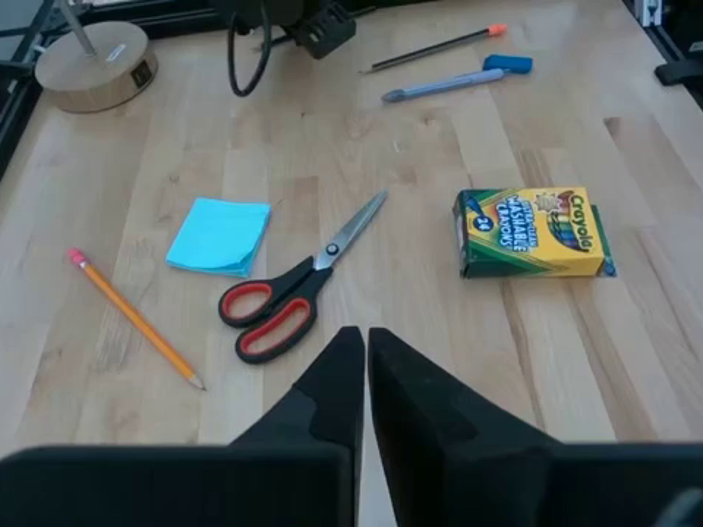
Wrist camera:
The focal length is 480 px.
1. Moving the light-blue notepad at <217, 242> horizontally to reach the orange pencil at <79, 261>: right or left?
left
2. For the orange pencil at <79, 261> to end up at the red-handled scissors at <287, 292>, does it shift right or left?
right
